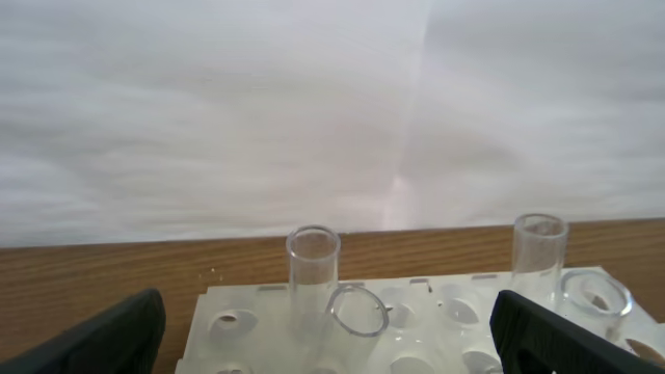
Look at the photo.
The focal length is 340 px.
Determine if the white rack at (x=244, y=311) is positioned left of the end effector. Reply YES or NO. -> YES.
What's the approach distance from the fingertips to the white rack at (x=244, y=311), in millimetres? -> 24 mm.
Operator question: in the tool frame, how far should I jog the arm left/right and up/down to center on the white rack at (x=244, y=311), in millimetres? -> Left 34 mm and down 27 mm.
